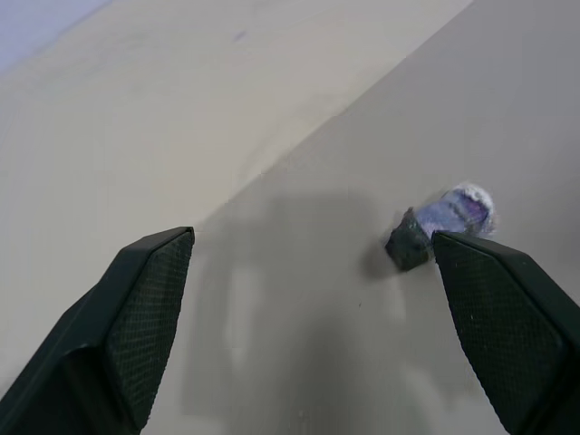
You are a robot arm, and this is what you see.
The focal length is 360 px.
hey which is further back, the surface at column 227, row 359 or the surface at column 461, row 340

The surface at column 227, row 359.

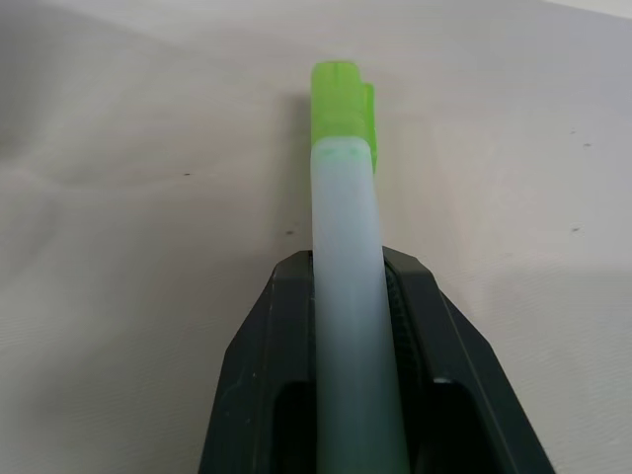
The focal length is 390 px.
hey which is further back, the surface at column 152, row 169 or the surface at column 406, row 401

The surface at column 152, row 169.

